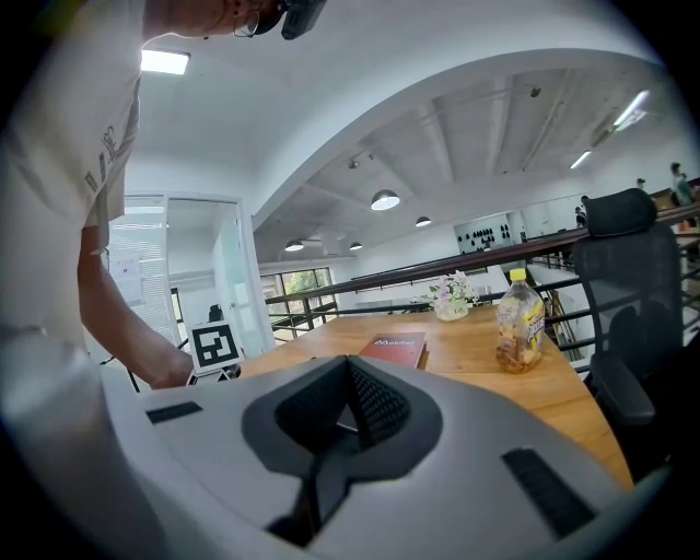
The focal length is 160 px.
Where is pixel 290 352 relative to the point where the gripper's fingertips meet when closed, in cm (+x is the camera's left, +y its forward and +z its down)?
(25.2, 53.2, 26.5)

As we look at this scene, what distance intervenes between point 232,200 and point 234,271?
987 mm

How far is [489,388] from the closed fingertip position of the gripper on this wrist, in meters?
0.333

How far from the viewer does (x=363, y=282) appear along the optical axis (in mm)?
1189

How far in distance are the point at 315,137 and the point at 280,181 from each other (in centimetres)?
62.1

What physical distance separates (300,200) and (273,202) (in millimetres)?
2616

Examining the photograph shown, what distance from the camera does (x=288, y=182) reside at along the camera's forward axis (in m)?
1.548

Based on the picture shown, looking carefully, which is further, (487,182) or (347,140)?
(487,182)

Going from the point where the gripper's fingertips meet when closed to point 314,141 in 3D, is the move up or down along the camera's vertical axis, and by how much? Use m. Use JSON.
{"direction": "up", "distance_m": 1.288}

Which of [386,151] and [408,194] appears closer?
[386,151]

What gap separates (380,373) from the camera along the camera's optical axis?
0.082m

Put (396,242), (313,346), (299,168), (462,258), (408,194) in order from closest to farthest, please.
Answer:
(313,346), (462,258), (299,168), (408,194), (396,242)

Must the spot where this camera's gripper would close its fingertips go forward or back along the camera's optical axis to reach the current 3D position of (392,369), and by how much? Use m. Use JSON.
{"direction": "back", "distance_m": 0.020}

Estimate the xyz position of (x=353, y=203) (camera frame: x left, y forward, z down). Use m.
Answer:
(-0.063, 4.917, -2.298)

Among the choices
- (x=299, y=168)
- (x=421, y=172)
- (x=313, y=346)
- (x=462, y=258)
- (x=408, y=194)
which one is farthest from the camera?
(x=408, y=194)

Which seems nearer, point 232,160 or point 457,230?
point 232,160

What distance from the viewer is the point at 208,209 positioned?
1.723 m

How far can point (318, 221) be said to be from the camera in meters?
5.521

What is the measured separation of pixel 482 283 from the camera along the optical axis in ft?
15.491

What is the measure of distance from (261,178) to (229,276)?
1541 mm

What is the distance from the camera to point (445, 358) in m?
0.375

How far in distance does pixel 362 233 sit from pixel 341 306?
3319 millimetres

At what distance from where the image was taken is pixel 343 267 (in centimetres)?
764.8

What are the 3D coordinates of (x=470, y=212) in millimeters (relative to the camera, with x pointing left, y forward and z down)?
(-4066, 4729, -2212)

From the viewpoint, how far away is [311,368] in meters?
0.089

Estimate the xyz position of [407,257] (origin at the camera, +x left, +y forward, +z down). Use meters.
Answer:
(-2.206, 6.346, -0.786)

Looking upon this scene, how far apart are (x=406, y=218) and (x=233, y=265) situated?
564.5 cm
